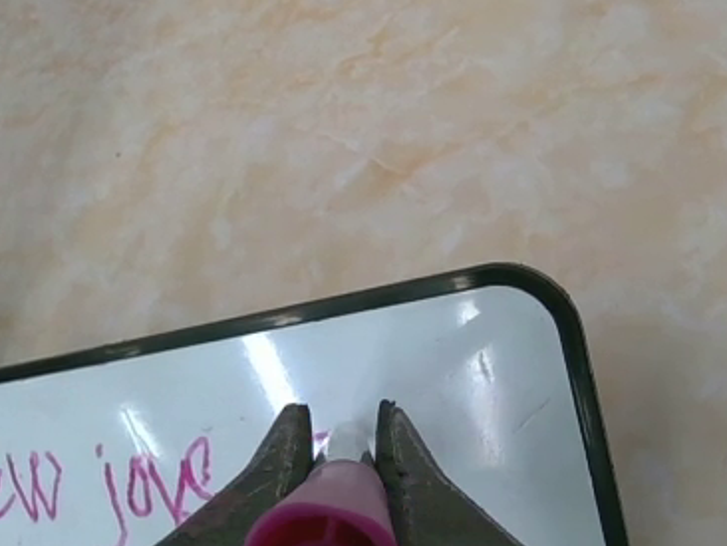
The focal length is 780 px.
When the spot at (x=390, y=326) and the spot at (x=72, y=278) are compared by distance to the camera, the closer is the spot at (x=390, y=326).
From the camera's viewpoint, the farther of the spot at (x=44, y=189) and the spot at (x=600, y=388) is the spot at (x=44, y=189).
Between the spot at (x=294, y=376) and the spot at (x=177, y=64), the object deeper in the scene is the spot at (x=177, y=64).
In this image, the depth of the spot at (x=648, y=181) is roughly 35.0 cm.
